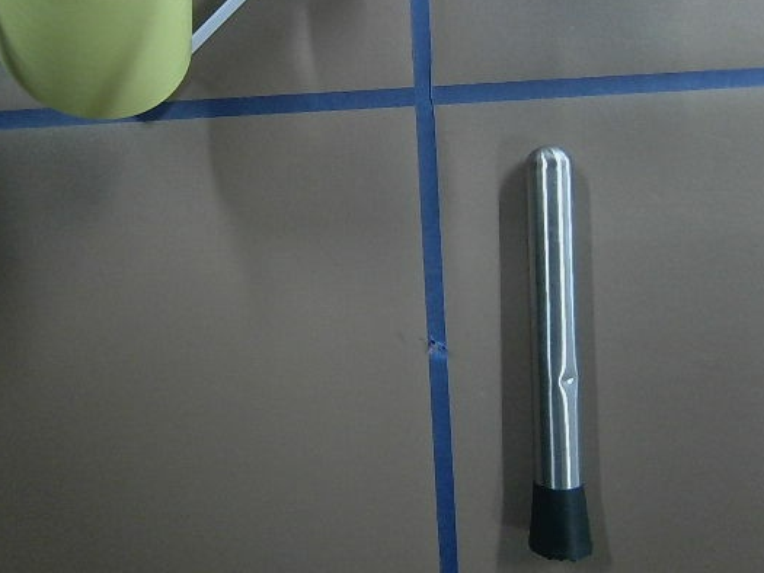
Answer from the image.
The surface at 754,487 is 0 millimeters above the tabletop.
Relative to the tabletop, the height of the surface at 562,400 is 17 millimeters.
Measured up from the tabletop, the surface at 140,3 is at 139 millimeters.
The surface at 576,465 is 15 millimeters above the tabletop.
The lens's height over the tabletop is 355 millimeters.
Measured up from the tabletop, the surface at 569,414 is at 17 millimeters.
